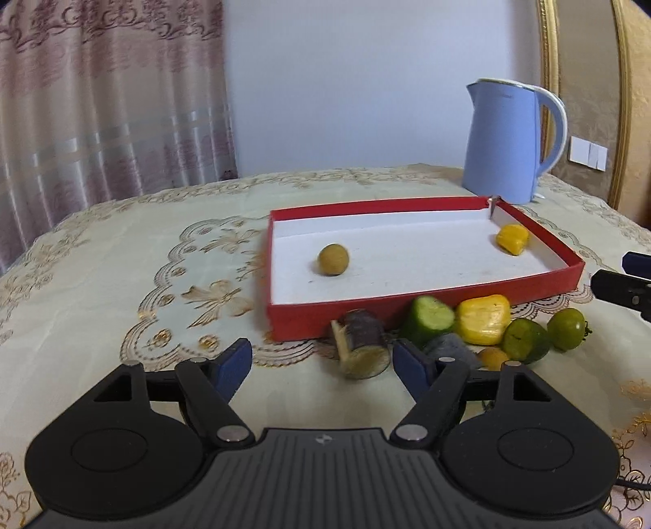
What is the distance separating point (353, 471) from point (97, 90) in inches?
42.17

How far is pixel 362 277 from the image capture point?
283 millimetres

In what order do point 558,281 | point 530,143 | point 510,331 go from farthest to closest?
point 530,143 > point 558,281 > point 510,331

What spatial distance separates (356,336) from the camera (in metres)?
0.183

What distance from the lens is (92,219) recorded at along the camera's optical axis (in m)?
0.481

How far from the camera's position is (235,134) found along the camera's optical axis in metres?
1.228

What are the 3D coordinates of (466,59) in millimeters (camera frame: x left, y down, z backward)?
(-515, -763, -816)

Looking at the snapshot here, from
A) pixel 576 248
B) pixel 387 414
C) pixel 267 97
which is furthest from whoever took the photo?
pixel 267 97

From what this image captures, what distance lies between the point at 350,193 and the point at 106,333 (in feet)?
1.335

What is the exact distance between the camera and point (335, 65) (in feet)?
3.284

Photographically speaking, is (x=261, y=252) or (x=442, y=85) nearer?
(x=261, y=252)

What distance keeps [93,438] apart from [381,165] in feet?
4.166

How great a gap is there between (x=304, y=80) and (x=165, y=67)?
1.816 feet

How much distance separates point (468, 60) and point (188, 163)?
114.8 centimetres

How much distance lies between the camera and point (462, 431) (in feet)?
0.188

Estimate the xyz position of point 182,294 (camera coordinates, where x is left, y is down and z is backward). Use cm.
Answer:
(13.6, 2.3, -27.3)

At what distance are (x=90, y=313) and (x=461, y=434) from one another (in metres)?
0.330

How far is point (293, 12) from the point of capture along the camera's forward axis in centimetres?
89.2

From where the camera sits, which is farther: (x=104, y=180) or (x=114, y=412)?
(x=104, y=180)

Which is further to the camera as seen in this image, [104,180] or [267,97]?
[267,97]

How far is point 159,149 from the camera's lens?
886 millimetres

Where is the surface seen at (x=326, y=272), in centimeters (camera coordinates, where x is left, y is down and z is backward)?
(-0.2, 0.2, -29.2)

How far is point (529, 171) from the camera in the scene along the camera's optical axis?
0.452m
